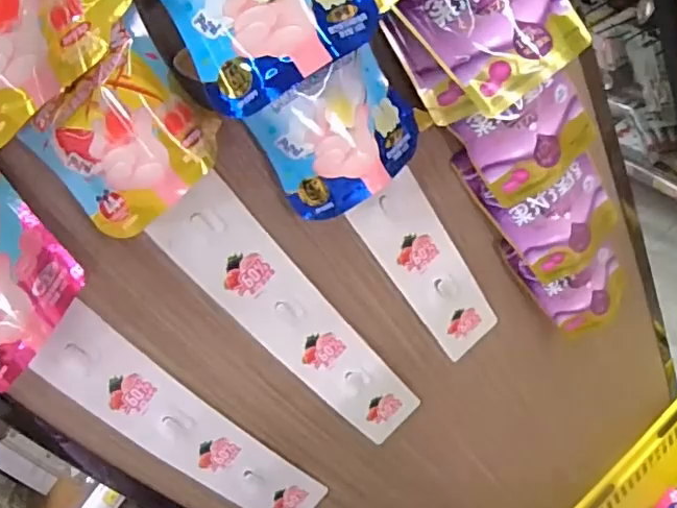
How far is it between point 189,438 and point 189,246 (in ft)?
0.53

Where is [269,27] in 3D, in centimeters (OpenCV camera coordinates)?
(-4.6, -12.2, 33.6)

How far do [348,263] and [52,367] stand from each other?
0.24m

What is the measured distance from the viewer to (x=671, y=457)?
85.0cm

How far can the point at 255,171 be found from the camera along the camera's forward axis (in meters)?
0.44

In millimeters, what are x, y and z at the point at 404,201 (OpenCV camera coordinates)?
(51, -41, 507)

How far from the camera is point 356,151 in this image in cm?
43.4

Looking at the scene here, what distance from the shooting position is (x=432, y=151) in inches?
19.59

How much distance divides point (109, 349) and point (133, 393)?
0.04m

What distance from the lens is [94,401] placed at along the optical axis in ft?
1.49

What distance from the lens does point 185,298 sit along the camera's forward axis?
18.10 inches

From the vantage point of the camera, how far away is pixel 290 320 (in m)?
0.51

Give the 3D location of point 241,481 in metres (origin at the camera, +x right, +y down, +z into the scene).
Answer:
(-0.094, 0.190, 0.542)

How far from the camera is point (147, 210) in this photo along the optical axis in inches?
15.37

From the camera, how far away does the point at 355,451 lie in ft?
1.98
